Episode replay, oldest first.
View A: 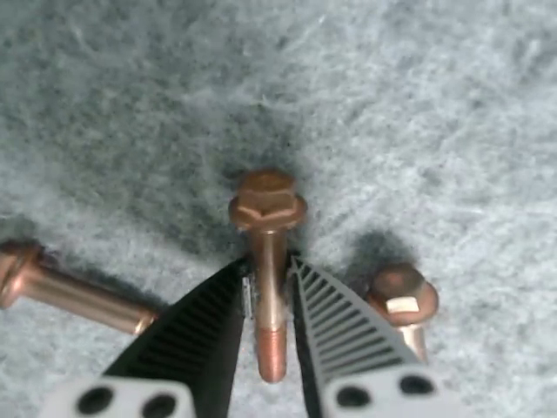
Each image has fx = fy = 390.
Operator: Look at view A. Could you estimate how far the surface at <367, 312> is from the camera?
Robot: 9.1 cm.
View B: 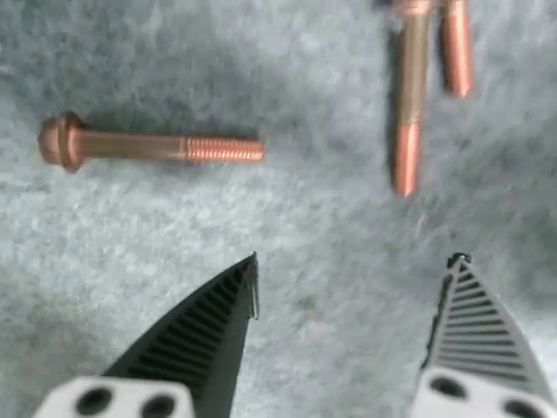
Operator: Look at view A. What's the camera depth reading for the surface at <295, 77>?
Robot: 8.4 cm.
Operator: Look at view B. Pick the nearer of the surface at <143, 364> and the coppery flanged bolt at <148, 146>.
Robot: The surface at <143, 364>.
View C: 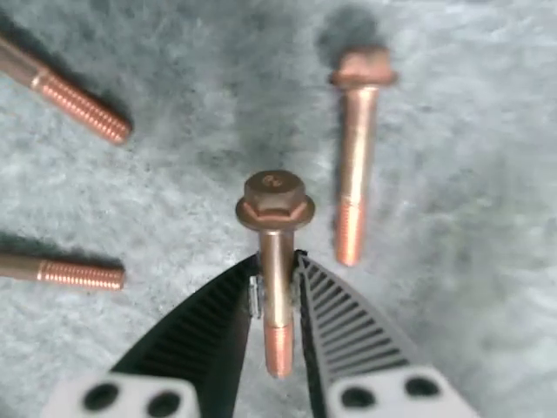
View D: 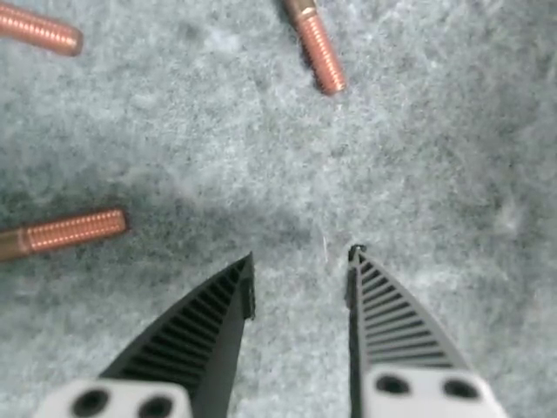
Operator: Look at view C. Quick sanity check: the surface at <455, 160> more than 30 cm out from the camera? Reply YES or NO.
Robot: NO.
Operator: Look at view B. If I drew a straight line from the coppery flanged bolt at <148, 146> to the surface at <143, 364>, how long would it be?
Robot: 7.7 cm.
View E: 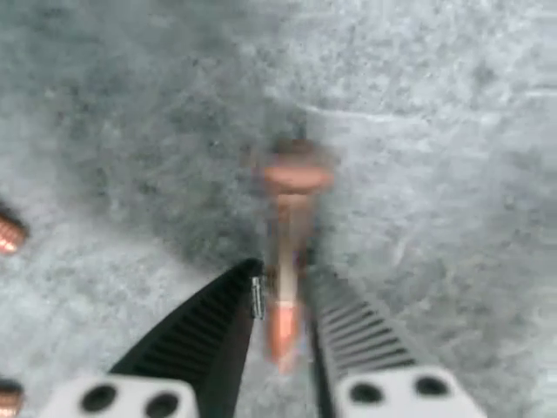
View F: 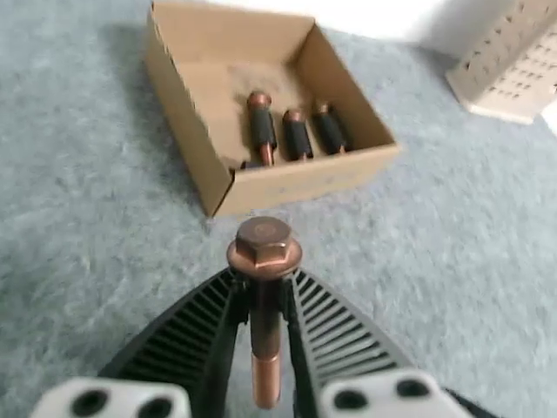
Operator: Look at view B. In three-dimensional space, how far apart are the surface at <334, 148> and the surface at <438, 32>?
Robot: 5.6 cm.
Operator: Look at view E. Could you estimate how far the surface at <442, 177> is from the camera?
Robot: 11.1 cm.
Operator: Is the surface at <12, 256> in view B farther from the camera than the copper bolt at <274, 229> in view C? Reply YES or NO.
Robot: YES.
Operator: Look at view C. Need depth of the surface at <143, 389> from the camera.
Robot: 7.2 cm.
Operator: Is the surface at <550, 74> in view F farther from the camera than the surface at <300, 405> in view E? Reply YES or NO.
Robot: YES.
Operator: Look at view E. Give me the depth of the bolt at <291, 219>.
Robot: 10.6 cm.
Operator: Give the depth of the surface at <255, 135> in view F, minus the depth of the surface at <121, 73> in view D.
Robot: 18.5 cm.
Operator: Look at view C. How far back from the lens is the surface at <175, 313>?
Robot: 9.8 cm.
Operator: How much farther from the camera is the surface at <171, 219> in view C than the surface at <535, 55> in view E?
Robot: 3.8 cm.
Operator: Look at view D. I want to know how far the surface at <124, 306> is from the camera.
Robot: 12.9 cm.
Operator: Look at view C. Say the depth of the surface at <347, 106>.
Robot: 11.7 cm.
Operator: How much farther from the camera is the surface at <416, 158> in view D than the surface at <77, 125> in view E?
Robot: 5.8 cm.
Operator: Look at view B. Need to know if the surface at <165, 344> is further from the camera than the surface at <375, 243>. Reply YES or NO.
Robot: NO.
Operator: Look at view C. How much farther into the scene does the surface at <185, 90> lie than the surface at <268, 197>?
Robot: 2.1 cm.
